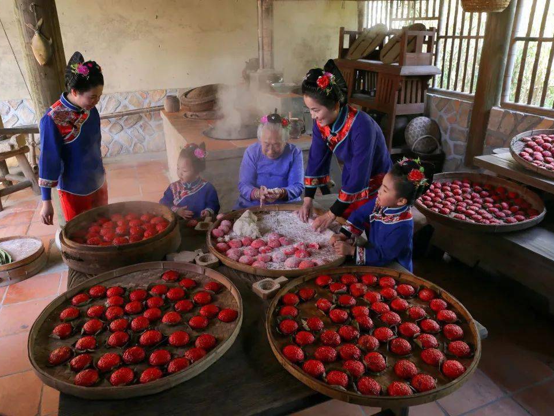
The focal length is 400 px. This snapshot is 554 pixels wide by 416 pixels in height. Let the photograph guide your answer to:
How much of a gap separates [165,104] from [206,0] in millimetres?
2251

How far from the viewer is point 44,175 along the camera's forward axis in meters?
2.78

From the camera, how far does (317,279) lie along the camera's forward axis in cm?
194

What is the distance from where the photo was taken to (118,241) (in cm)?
227

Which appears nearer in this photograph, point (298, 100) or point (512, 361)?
point (512, 361)

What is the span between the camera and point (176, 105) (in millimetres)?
6346

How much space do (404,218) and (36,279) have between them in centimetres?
353

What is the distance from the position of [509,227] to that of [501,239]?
11cm

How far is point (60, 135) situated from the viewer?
109 inches

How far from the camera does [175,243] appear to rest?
2.34m

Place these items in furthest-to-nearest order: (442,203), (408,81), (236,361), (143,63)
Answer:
(143,63)
(408,81)
(442,203)
(236,361)

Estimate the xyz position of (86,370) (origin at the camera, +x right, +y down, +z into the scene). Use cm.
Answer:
(-67, 57, 141)

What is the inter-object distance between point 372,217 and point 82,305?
1542 millimetres

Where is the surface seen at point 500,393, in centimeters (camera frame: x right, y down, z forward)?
(140, 116, 251)

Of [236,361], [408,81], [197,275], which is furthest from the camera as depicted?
[408,81]

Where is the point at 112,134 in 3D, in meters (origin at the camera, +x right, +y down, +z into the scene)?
(-3.04, -1.34, 7.39)

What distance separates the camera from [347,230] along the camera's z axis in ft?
7.85

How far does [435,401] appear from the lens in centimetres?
250

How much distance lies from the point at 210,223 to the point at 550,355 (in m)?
2.55

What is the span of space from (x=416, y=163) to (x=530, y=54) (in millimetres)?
4422

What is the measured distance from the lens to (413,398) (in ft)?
4.24

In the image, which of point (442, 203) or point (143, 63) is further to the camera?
point (143, 63)
